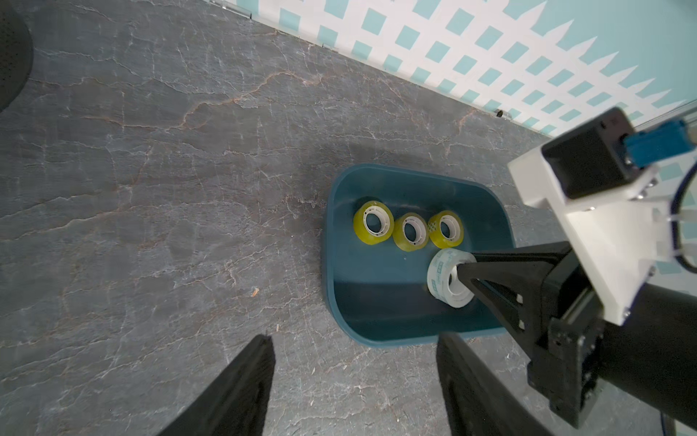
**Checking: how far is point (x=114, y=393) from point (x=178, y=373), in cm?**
Around 4.1 cm

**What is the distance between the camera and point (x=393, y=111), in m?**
Around 0.388 m

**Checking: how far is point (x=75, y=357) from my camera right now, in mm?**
Around 186 mm

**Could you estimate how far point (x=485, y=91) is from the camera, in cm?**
Around 48.7 cm

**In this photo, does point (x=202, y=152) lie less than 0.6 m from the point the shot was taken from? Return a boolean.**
True

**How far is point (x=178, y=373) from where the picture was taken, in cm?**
Around 20.6 cm

